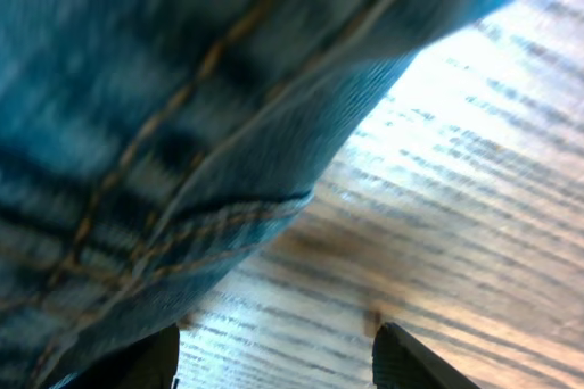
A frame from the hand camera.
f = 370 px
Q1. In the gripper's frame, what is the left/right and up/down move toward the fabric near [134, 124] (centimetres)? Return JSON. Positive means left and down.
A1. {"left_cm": 2.8, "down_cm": -5.4}

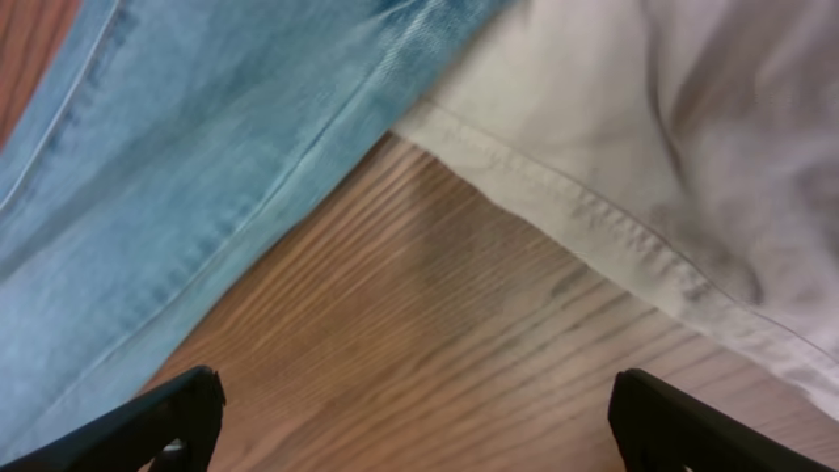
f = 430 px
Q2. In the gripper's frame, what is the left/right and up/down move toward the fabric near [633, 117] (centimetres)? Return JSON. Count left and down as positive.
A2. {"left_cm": -7.3, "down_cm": -4.8}

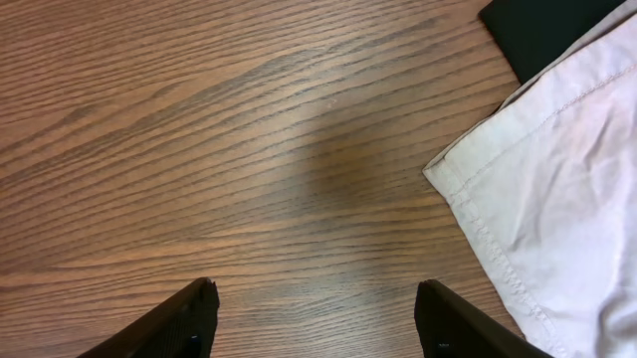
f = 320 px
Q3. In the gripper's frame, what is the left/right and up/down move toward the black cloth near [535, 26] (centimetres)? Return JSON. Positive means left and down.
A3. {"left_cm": -14.4, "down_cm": -7.4}

